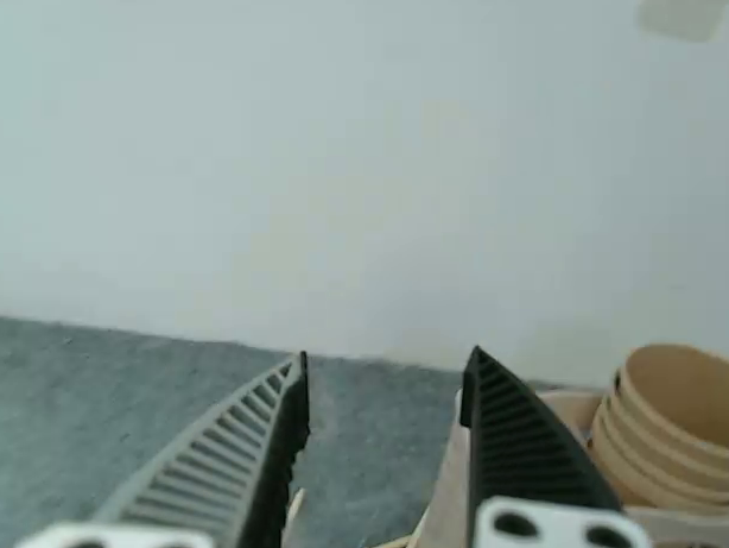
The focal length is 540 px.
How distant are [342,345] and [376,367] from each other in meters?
0.064

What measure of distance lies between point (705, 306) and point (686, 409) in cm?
27.3

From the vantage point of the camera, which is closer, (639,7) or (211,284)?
(639,7)

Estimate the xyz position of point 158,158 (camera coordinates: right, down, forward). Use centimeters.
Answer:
(-17.5, -9.8, 45.6)

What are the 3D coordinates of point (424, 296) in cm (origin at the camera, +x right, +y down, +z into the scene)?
(5.8, 2.2, 52.4)

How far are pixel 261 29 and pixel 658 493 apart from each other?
38.1 centimetres

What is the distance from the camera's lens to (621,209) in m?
0.462

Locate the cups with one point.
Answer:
(673, 427)

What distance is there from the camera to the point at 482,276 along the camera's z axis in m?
0.510

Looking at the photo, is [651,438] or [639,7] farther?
[639,7]

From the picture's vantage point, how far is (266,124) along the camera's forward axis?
438 millimetres

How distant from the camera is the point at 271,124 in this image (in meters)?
0.438

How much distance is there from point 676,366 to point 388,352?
31.0 centimetres

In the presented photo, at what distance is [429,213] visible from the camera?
473mm

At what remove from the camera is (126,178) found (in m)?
0.467

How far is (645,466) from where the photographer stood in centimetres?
24.6

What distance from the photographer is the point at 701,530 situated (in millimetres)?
240
